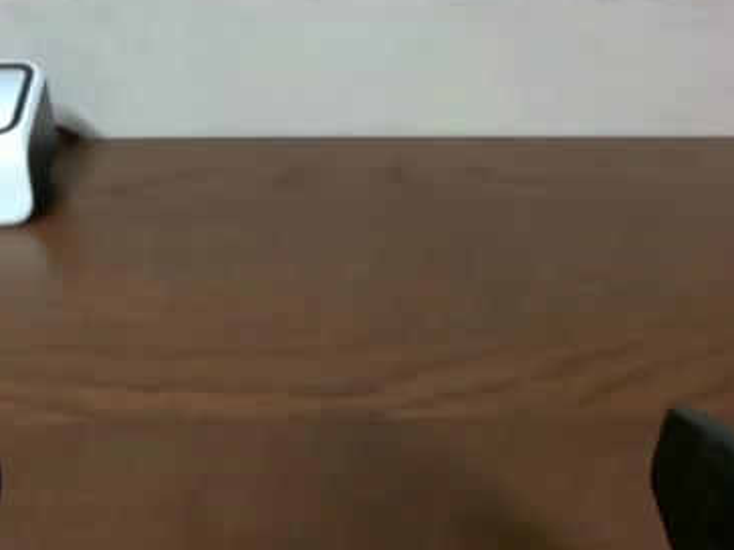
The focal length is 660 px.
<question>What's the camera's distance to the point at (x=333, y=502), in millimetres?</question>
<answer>Roughly 284 mm</answer>
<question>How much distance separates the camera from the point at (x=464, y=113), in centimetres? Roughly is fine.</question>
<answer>Roughly 61 cm</answer>
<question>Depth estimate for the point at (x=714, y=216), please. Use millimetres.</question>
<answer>Roughly 509 mm</answer>
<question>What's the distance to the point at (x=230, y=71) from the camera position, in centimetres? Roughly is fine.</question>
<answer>Roughly 56 cm</answer>
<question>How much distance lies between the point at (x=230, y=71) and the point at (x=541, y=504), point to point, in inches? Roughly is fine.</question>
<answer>Roughly 17 in</answer>
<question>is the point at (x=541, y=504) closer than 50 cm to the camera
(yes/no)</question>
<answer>Yes</answer>
